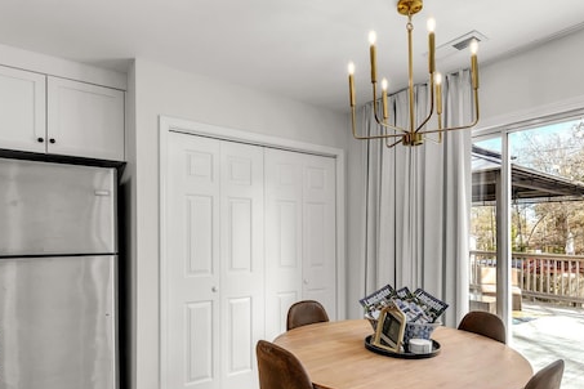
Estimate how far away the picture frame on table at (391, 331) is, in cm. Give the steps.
Edges: (389, 304), (389, 351)
Physical size ≈ 22.5 cm
Size in pixels = 351 - 304 = 47 px
Focal length ≈ 390 px
Depth = focal length * physical size / size in pixels = 390 * 22.5 / 47 = 186.7 cm
